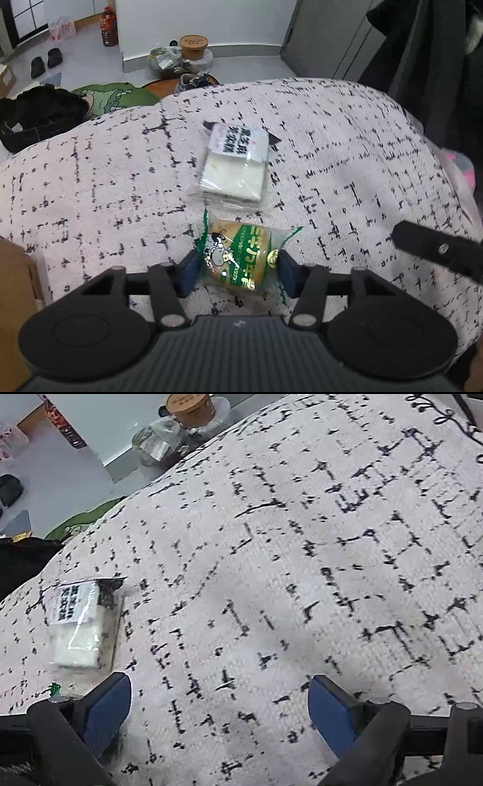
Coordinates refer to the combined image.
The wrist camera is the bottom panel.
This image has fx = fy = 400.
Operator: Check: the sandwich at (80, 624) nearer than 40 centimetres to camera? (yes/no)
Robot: Yes.
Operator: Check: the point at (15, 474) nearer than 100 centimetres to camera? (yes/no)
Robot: No.
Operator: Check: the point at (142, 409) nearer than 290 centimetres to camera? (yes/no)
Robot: Yes.
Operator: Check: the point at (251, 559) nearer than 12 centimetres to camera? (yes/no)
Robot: No.
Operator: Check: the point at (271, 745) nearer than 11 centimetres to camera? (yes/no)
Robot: No.
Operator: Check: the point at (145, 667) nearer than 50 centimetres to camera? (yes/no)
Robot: Yes.
